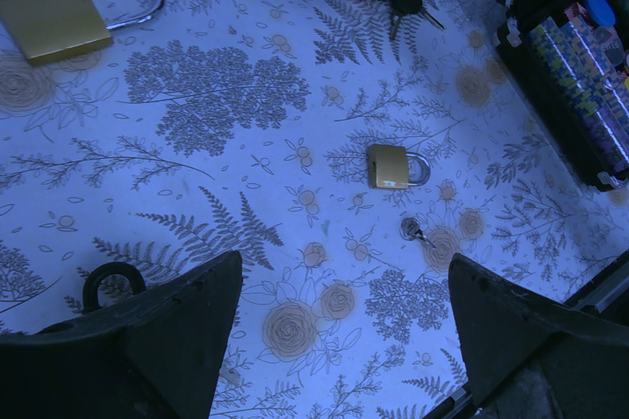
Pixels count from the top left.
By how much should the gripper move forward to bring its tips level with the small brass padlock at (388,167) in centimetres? 14.7
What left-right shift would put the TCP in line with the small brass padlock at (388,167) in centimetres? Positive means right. 3.5
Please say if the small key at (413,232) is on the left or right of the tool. right
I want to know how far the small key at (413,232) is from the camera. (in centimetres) 32.1
